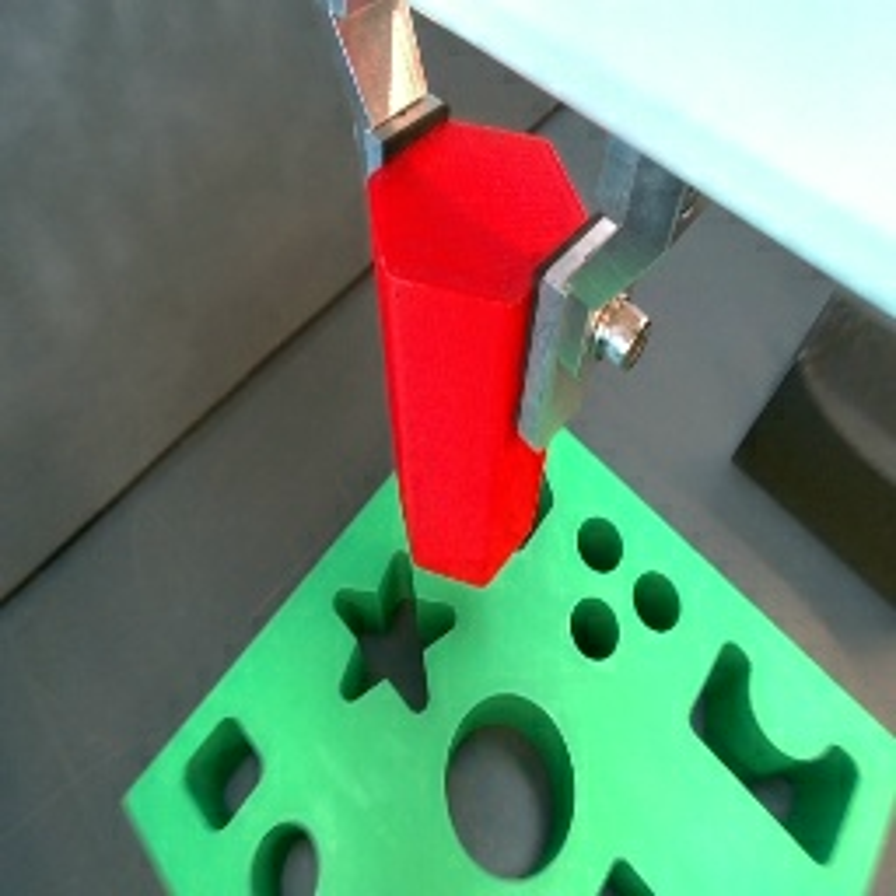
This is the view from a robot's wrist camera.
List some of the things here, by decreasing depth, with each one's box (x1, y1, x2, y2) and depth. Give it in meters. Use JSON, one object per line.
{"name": "black block", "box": [735, 294, 896, 602], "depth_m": 0.288}
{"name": "green shape sorting board", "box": [126, 434, 896, 896], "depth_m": 0.228}

